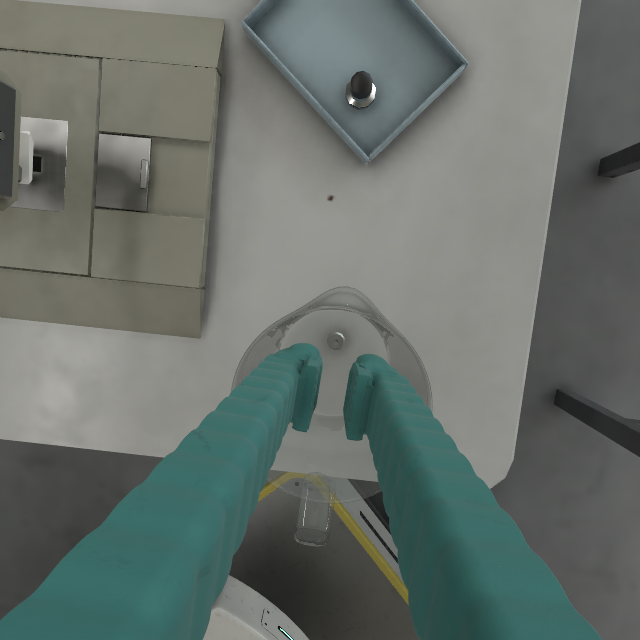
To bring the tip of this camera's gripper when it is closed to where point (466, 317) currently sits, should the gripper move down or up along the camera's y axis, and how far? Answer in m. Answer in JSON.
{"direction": "up", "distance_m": 0.045}

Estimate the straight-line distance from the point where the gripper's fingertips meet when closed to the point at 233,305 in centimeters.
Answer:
16.5

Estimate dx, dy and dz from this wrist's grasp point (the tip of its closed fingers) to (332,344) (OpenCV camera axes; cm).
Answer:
(0.3, -2.1, 12.1)

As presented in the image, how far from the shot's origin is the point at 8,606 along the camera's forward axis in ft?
4.264

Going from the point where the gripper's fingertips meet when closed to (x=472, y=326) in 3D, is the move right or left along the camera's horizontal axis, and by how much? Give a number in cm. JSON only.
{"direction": "right", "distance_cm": 12.5}

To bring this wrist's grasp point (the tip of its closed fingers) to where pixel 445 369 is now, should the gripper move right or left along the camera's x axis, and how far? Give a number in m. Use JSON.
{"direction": "right", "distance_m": 0.103}

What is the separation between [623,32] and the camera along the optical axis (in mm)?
1104

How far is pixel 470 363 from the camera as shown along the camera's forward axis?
0.428 m

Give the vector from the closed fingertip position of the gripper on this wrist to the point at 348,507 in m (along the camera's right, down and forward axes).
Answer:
(0.050, 0.339, 0.692)

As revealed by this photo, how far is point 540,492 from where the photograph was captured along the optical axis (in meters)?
1.217

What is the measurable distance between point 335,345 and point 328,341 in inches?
0.61

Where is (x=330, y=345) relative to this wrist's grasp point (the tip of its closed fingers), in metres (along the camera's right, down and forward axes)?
(0.001, -0.020, 0.121)

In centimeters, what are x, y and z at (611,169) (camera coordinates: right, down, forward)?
(64.3, -33.2, 107.6)

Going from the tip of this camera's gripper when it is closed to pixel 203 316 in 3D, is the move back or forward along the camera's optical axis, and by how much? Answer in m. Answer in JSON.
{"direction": "forward", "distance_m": 0.133}

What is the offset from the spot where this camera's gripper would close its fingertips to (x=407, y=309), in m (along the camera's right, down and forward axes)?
(0.068, -0.052, 0.126)

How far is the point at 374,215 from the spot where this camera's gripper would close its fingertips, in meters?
0.182

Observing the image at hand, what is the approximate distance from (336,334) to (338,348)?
0.012 metres

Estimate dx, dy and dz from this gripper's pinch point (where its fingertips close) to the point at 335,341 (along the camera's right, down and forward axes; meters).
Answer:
(0.005, -0.024, 0.107)

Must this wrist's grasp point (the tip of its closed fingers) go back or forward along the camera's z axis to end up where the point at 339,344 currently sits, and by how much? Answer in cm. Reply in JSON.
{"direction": "forward", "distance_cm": 12.1}
